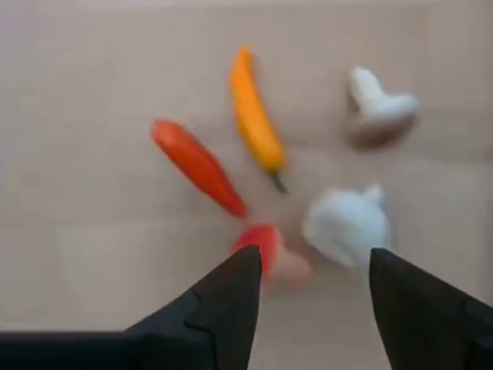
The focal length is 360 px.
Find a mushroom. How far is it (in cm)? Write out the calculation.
Location: (382, 120)
Opposite edges: (357, 107), (417, 107)
Span in pixels = 417 - 357 = 60 px
Physical span: about 2.4 cm
Distance from the camera = focal length * physical span / span in pixels = 360 * 2.4 / 60 = 14.4 cm
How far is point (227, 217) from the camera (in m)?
0.164
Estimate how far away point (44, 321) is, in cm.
16.5
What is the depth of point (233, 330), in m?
0.070
